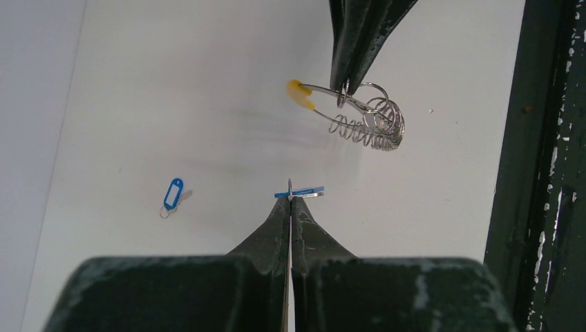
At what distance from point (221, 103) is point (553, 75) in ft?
1.26

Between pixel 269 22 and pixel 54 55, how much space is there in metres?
0.42

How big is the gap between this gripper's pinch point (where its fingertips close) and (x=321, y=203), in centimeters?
21.0

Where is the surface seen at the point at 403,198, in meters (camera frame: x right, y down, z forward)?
(0.117, 0.033, 0.321)

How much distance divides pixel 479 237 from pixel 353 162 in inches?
5.82

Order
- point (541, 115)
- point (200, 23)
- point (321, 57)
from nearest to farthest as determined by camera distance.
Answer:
point (541, 115), point (321, 57), point (200, 23)

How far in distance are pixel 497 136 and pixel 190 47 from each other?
0.43 m

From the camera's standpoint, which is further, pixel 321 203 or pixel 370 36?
pixel 321 203

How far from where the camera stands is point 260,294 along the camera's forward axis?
4.7 centimetres

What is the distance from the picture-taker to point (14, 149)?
1.641 feet

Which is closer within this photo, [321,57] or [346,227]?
[346,227]

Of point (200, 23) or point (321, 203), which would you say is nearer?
point (321, 203)

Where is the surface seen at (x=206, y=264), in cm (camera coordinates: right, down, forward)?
(-1.0, 1.1, 3.3)

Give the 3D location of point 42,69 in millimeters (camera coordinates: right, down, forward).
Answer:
(-447, -175, 521)

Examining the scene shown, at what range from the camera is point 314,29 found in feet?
1.25

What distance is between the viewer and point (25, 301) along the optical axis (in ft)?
1.78

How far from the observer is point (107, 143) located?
506 mm

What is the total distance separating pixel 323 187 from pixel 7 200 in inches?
21.43

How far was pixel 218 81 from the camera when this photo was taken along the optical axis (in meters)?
0.43

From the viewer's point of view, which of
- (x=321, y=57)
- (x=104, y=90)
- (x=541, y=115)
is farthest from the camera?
(x=104, y=90)

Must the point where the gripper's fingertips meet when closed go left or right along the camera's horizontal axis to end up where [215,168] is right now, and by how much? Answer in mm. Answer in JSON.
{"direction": "left", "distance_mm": 109}

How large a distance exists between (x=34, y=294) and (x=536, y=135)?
799 mm

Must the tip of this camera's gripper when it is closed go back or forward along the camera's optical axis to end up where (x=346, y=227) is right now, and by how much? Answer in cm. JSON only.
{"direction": "forward", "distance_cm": 19.2}

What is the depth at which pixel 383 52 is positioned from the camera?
0.34m

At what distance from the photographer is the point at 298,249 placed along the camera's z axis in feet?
0.28

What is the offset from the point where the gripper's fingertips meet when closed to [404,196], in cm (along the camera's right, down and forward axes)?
(12.0, 1.3, 17.2)

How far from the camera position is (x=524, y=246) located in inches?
11.27
